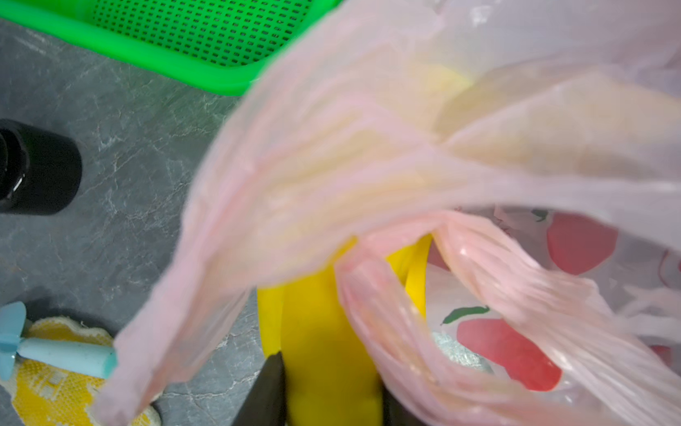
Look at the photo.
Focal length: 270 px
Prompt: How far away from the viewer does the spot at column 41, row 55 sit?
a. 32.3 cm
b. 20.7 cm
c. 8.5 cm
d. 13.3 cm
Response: a.

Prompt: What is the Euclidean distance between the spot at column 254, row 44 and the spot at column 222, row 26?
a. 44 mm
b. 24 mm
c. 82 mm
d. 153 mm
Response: a.

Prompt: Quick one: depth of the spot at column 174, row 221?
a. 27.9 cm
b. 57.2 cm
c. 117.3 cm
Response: a.

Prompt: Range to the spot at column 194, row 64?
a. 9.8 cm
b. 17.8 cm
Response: b.

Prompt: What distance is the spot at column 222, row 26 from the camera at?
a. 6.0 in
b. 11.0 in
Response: b.

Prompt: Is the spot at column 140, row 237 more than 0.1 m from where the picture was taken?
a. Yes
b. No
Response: a.

